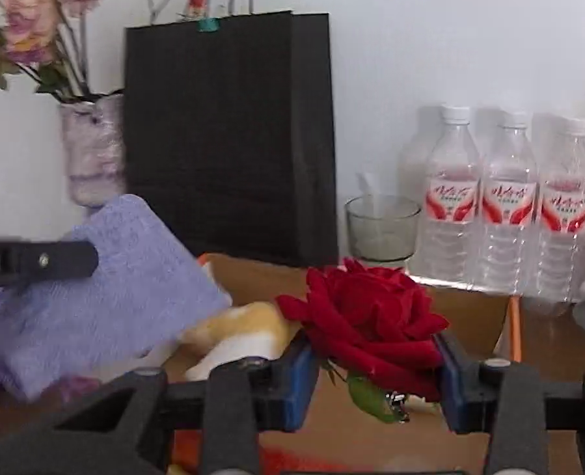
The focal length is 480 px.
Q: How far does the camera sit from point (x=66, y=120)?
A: Point (x=66, y=120) sits about 0.599 m away.
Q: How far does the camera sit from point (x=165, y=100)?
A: Point (x=165, y=100) sits about 0.535 m away.
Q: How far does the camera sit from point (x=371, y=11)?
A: Point (x=371, y=11) sits about 0.496 m away.
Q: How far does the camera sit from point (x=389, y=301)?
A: Point (x=389, y=301) sits about 0.132 m away.
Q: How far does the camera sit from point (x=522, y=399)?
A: Point (x=522, y=399) sits about 0.076 m away.
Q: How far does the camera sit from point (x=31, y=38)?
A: Point (x=31, y=38) sits about 0.482 m away.
